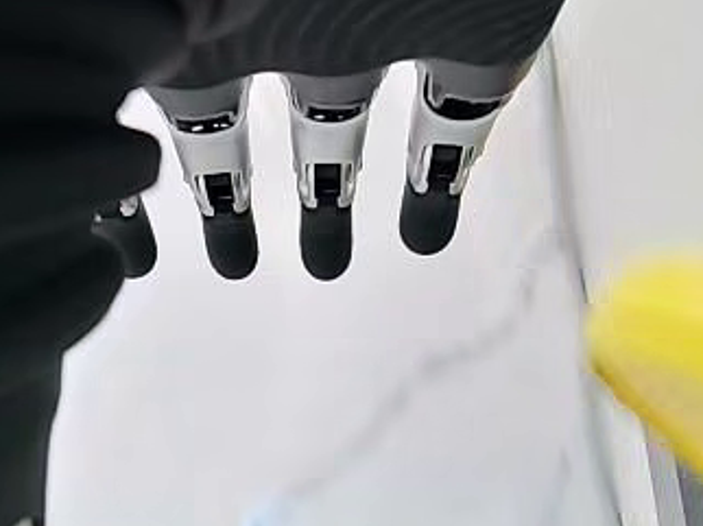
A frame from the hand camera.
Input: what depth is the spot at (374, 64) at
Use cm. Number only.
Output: 10.0
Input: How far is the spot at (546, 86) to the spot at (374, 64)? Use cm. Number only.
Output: 46.3
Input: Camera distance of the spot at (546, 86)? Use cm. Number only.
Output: 53.2
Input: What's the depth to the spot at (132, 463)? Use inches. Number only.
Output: 20.4
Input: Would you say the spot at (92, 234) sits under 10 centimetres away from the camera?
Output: Yes.
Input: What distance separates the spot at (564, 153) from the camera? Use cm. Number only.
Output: 52.5
